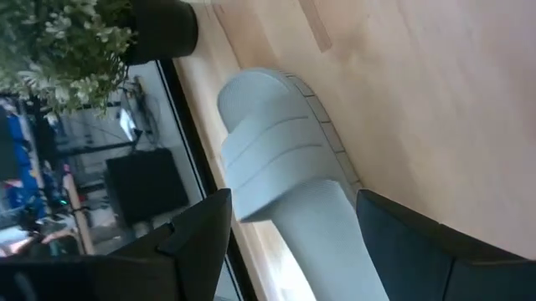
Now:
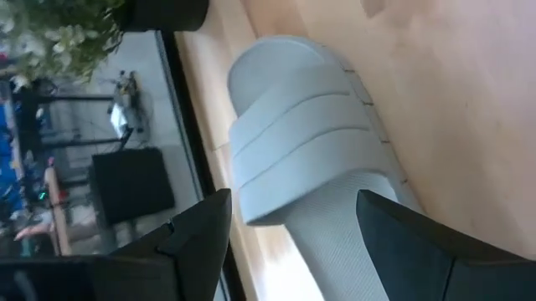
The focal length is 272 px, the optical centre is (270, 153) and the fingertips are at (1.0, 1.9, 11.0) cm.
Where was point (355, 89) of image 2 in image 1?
[314, 110]
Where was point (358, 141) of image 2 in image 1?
[314, 155]
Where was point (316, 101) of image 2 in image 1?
[283, 125]
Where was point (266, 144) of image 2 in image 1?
[249, 158]
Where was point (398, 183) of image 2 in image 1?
[347, 185]
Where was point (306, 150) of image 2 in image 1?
[278, 163]
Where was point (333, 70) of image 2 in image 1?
[296, 99]
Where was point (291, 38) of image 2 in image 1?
[263, 71]
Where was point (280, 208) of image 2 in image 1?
[261, 208]
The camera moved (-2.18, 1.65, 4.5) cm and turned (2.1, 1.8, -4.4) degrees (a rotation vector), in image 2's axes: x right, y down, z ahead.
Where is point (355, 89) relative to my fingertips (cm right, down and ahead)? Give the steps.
Same point in image 1: (314, 110)
Lens distortion: small
With the camera's turn undone = (314, 110) rotated by (-2.1, -1.8, 4.4) degrees = (308, 123)
Parallax in x = 308 - 355 = -47 px
Pixels from centre = 308 - 270 = 38 px
Depth = (focal length × move right - pixels from centre × move ahead) / parallax = (272 × (-2.18) - 38 × 4.5) / (-47) = (-592.96 - 171) / (-47) = -763.96 / (-47) = 16.3 cm
Right of the camera = (x - centre x) × depth / focal length = (355 - 270) × 16.3 / 272 = 5.1 cm
Down from the camera = (y - centre y) × depth / focal length = (89 - 153) × 16.3 / 272 = -3.8 cm
Offset = (right, down, depth) - fingertips = (5.1, -3.8, 16.3) - (1.0, 1.9, 11.0) = (4.1, -5.7, 5.3) cm
Between the fingers? no
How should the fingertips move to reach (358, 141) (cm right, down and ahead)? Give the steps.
Same point in image 1: (314, 155)
Lens distortion: small
With the camera's turn undone = (314, 155) rotated by (-2.1, -1.8, 4.4) degrees = (305, 168)
Parallax in x = 305 - 358 = -53 px
Pixels from centre = 305 - 270 = 35 px
Depth = (focal length × move right - pixels from centre × move ahead) / parallax = (272 × (-2.18) - 35 × 4.5) / (-53) = (-592.96 - 157.5) / (-53) = -750.46 / (-53) = 14.2 cm
Right of the camera = (x - centre x) × depth / focal length = (358 - 270) × 14.2 / 272 = 4.6 cm
Down from the camera = (y - centre y) × depth / focal length = (141 - 153) × 14.2 / 272 = -0.6 cm
Offset = (right, down, depth) - fingertips = (4.6, -0.6, 14.2) - (1.0, 1.9, 11.0) = (3.6, -2.5, 3.2) cm
Between the fingers? no
